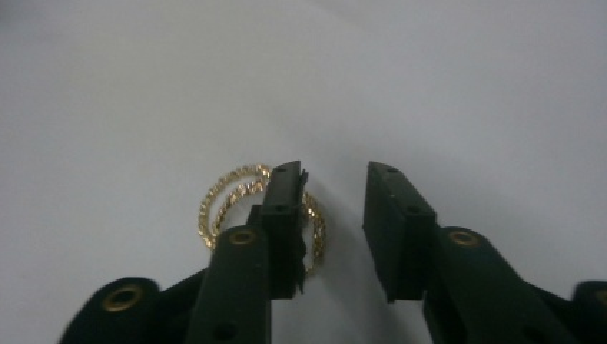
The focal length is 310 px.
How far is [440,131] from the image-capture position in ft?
0.462

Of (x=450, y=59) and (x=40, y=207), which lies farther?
(x=450, y=59)

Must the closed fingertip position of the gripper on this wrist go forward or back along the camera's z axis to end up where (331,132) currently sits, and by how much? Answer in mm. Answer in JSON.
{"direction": "forward", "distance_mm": 33}

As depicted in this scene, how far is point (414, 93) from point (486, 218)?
6.7cm

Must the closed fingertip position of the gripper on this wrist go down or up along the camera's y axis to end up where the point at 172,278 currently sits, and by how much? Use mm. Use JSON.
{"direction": "down", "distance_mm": 34}

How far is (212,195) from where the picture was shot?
13.5 centimetres

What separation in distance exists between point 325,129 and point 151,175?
83 mm

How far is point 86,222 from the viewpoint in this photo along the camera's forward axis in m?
0.133

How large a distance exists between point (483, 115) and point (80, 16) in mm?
254

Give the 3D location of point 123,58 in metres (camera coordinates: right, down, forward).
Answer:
(-0.107, -0.068, 0.184)

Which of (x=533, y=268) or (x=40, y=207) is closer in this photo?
(x=533, y=268)

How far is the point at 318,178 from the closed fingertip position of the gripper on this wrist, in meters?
0.022

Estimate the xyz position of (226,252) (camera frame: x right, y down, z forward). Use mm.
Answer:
(-16, 17, 67)

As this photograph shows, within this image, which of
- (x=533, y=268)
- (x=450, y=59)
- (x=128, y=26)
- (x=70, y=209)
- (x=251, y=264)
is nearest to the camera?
(x=251, y=264)

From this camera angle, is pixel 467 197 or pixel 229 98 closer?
pixel 467 197

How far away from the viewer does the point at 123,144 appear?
153 millimetres

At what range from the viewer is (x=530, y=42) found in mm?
162

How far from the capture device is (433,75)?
15.7 centimetres

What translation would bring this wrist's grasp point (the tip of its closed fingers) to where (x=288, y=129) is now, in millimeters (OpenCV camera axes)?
(-16, -27, 36)

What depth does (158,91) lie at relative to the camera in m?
0.168

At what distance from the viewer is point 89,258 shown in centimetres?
12.6

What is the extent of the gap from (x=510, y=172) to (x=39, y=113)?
0.768 feet

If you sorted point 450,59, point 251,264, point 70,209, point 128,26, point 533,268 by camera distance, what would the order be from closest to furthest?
point 251,264 < point 533,268 < point 70,209 < point 450,59 < point 128,26

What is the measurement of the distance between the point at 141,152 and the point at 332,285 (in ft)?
0.356

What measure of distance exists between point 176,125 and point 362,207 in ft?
0.326

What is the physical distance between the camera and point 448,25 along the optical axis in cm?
17.4

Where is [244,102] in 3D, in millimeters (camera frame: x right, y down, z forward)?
(-30, -35, 159)
